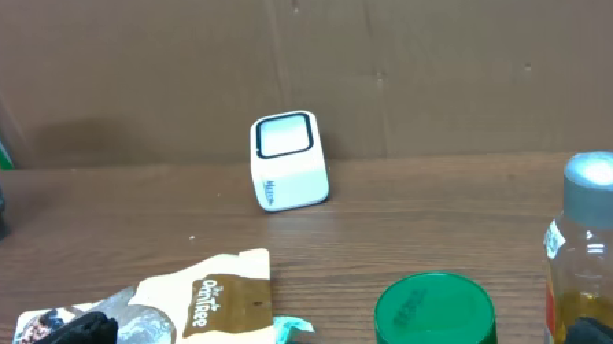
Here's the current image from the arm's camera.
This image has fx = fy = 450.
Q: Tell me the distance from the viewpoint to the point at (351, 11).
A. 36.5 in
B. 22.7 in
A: B.
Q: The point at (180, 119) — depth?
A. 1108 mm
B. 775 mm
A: B.
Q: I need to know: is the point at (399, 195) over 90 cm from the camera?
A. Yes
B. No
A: B.
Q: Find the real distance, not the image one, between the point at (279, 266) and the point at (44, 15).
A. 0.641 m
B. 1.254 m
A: A.
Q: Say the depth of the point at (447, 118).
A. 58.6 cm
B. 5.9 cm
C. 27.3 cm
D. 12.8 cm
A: A.
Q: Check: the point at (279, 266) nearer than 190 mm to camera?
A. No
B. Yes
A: A.
